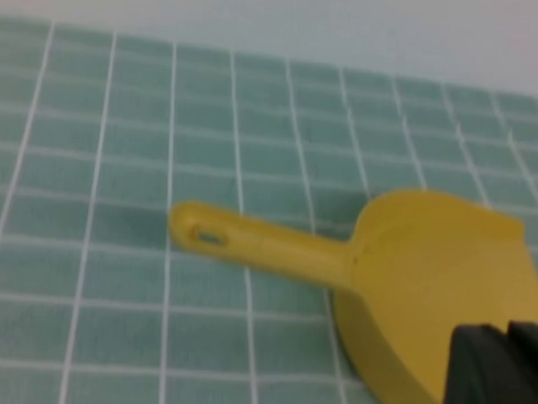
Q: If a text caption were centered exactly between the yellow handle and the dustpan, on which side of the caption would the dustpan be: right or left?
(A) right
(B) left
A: A
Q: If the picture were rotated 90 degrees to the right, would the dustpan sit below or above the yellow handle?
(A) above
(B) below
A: B
